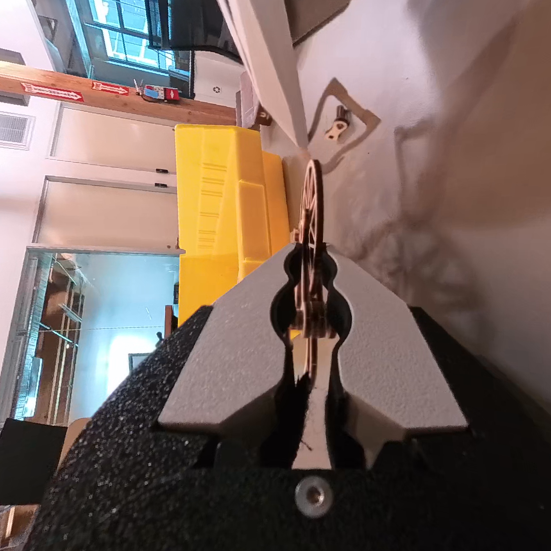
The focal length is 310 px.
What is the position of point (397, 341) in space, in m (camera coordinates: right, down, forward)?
(0.033, 0.018, 0.080)

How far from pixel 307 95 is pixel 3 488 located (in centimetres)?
163.8

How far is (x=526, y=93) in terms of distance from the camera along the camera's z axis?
84 mm

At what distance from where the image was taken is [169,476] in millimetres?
57

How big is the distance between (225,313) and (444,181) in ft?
0.309

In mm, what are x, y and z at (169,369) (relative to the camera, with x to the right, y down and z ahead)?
(-25, 23, 79)

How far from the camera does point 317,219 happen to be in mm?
131

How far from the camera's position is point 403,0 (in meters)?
0.141

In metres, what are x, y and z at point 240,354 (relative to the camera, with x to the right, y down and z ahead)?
(-0.008, 0.020, 0.080)

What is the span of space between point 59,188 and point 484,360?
197.67 inches

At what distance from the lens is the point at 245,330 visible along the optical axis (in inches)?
3.45

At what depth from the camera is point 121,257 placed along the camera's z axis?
162.32 inches

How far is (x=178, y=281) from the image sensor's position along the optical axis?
4194 mm

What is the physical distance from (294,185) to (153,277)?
4107mm

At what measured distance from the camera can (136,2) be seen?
4886 millimetres

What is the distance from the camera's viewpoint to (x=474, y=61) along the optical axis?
102mm
